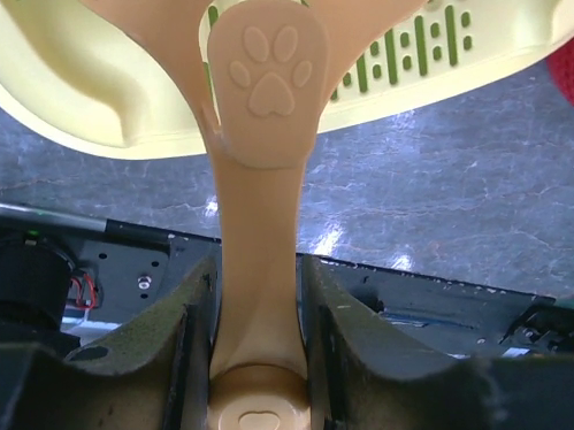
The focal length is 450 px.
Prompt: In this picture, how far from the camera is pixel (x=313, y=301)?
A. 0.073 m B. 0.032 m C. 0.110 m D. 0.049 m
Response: C

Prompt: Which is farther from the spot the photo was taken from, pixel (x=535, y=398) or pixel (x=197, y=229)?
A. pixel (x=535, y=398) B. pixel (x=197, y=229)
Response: B

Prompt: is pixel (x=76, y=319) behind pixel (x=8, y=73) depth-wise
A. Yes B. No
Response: A

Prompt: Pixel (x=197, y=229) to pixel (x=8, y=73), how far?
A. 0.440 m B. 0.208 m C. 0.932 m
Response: B

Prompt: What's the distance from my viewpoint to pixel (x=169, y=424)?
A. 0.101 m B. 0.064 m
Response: B

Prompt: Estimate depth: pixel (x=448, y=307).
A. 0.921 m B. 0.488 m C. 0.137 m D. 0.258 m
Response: B

